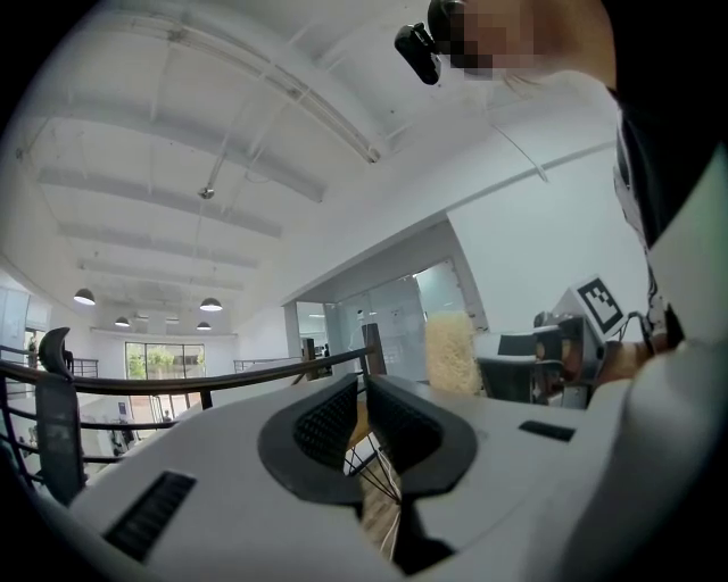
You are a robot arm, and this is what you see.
(1) Give me the depth of pixel 275,372. No need to be exact.
Solution: 1.0 metres
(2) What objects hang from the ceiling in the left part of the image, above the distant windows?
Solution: Dome-shaped pendant lamps.
(3) Give the depth of pixel 333,262 relative to the camera. No need to be exact.
Solution: 2.6 metres
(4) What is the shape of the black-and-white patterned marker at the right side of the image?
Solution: The marker is square, although it appears tilted from this viewpoint.
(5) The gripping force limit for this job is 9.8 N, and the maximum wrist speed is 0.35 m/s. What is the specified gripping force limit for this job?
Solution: 9.8 N.
(6) Next, the distance between pixel 347,211 and pixel 432,246. No need to be exact.
Solution: 2.3 metres
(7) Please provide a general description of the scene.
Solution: The photograph shows a bright, white-walled interior with a high ceiling, viewed through a wide-angle lens. A pair of dark gripper jaws occupies the lower centre, with a dark railing beyond it and windows in the far background. Part of a person is visible along the right side, near some dark equipment.
(8) Who's closer to the camera, pixel 440,255 or the point seen at 451,354?
Solution: the point seen at 451,354
